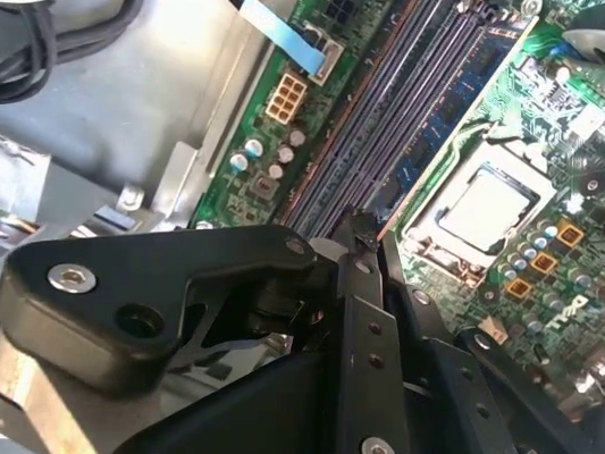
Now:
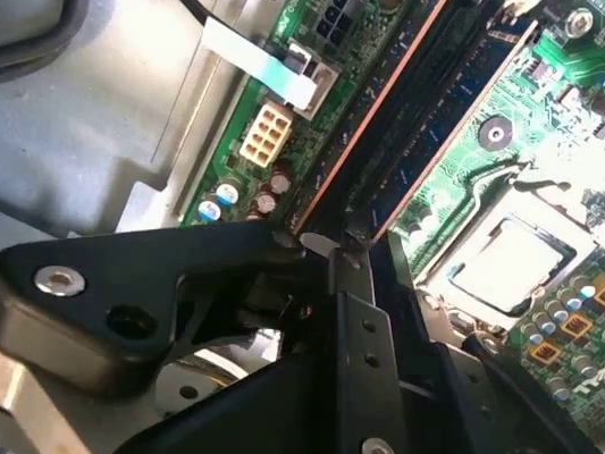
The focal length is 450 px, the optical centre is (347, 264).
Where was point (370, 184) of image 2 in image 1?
[369, 141]
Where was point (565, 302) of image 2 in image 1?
[533, 242]
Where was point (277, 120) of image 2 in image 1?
[295, 85]
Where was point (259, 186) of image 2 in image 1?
[279, 143]
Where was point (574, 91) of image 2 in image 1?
[531, 60]
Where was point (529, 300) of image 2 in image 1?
[503, 240]
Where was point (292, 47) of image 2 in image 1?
[307, 27]
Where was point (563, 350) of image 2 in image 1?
[535, 287]
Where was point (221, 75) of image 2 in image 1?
[249, 52]
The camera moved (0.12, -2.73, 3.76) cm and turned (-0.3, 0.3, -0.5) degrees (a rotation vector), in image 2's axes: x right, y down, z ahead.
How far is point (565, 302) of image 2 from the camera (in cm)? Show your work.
In image 1: (533, 242)
Lens distortion: small
Corrected for the turn = (533, 242) rotated by (0.3, -0.3, 0.5) degrees = (530, 241)
Parallax in y = 241 − 302 = -61 px
Pixels from centre = 241 − 264 = -23 px
Depth = (focal length × move down − pixels from centre × move ahead) / parallax = (450 × (-2.73) − (-23) × 3.76) / (-61) = (-1228.5 − (-86.48)) / (-61) = -1142.02 / (-61) = 18.7 cm
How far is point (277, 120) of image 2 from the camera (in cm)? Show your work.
In image 1: (295, 85)
Lens distortion: small
Corrected for the turn = (295, 85) rotated by (0.3, -0.3, 0.5) degrees = (294, 82)
Parallax in y = 82 − 120 = -38 px
Pixels from centre = 82 − 264 = -182 px
Depth = (focal length × move down − pixels from centre × move ahead) / parallax = (450 × (-2.73) − (-182) × 3.76) / (-38) = (-1228.5 − (-684.32)) / (-38) = -544.18 / (-38) = 14.3 cm
